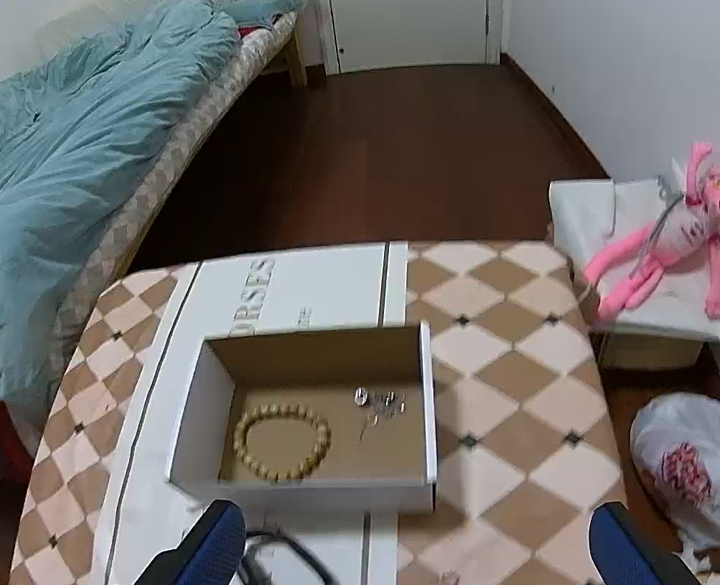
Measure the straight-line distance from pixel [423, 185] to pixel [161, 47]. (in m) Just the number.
0.959
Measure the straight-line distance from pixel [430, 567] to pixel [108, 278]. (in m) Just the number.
0.621
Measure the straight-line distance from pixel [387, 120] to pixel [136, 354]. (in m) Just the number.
1.553
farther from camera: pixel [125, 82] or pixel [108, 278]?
pixel [125, 82]
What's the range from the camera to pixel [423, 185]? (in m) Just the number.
1.363
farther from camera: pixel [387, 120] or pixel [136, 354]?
pixel [387, 120]
